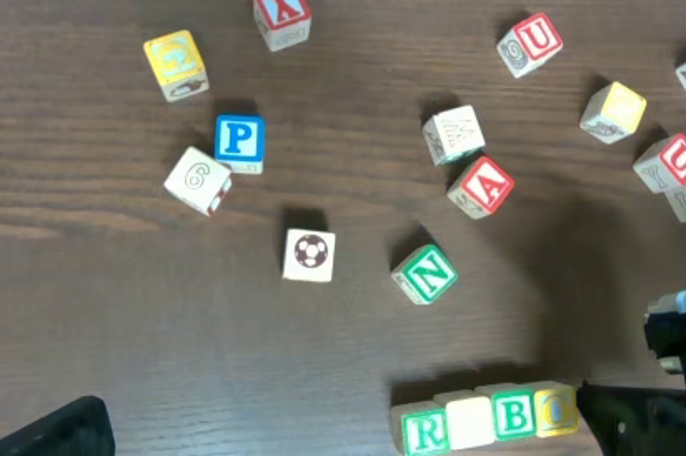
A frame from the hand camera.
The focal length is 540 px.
What lateral offset do the fingertips have to make up to be aligned with the red-lettered cube at <482, 188> in millimeters? A rough figure will do. Answer: Right by 77 mm.
If you want to line up with the pale block at <310, 245>, is it a left or a right move? Answer: Left.
How much more forward travel do the fingers need to be level with the pale block at <310, 245> in millimeters? A rough figure will do. Answer: 232 mm.
The red-lettered cube at <482, 188> — how far ahead of the fingertips along the approach axis in millimeters? A rough figure will do. Answer: 274 mm.
